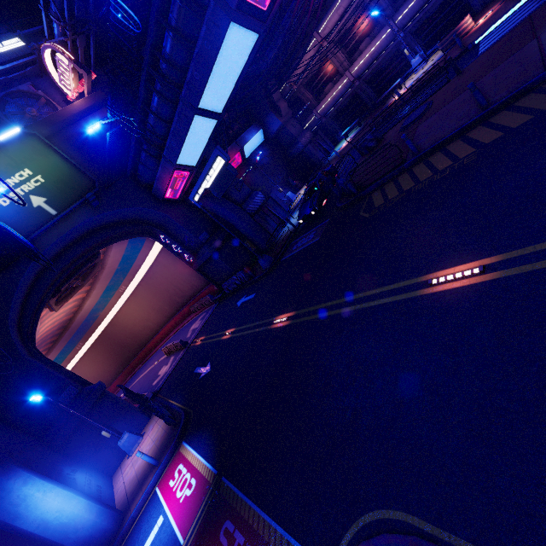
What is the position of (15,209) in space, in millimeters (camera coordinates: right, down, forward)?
(-16047, -3965, 17031)

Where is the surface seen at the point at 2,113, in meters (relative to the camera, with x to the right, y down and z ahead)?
(-20.26, -11.90, 20.42)

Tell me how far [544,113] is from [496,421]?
29.0 feet

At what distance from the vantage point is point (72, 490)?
10.9m

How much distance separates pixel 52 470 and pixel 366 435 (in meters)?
15.1

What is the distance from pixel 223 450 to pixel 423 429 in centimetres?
697

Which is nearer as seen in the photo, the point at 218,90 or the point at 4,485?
the point at 4,485

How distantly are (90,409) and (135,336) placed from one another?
2735cm

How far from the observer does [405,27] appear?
23.3 m

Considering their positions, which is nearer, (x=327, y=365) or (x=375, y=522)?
(x=375, y=522)

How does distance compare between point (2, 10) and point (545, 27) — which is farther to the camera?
point (2, 10)

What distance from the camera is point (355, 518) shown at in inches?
183

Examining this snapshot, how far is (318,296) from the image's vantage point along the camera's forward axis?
11.1 metres

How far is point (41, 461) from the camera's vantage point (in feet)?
42.1

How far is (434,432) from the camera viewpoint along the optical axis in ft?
15.0

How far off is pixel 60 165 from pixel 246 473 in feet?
73.2

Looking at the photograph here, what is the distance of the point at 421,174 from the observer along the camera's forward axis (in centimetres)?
1119

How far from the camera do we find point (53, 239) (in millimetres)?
18172

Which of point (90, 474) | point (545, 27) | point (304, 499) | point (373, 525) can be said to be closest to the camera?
point (373, 525)

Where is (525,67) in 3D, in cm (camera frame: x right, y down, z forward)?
(911, -739, 983)

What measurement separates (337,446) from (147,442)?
1385 centimetres

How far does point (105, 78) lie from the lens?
26.5 meters

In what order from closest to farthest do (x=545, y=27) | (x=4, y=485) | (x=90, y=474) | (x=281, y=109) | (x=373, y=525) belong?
(x=373, y=525), (x=4, y=485), (x=545, y=27), (x=90, y=474), (x=281, y=109)
